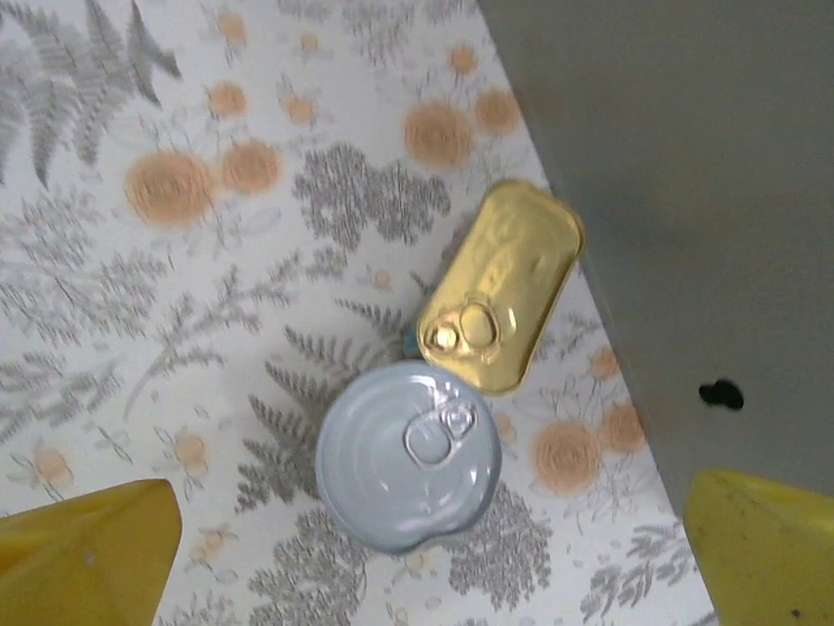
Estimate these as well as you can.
Is the direct distance between the silvery pull-tab lid and the gripper's fingertips at most 3in? No
Keeping the gripper fixed, which way in the image must the rectangular gold tin at (482, 322) be moved to line up with it: left or right? left
Given the silvery pull-tab lid, is the rectangular gold tin at (482, 322) down or up from it in the picture? up
